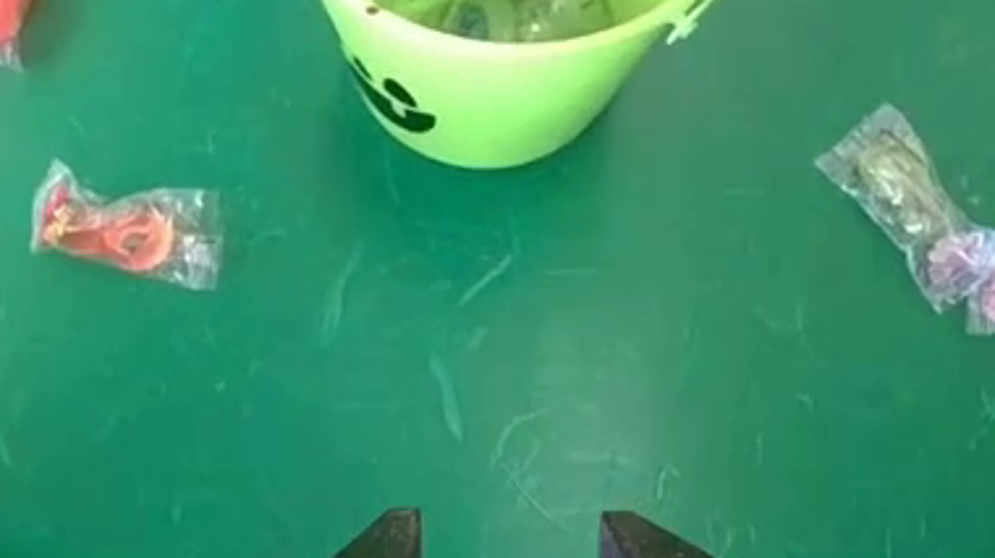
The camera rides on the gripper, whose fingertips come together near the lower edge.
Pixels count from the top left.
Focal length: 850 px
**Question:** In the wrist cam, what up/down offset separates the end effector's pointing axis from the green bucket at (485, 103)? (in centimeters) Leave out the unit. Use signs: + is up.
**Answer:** 5.2

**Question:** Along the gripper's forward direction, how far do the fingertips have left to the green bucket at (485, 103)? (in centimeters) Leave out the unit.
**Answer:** 18.3

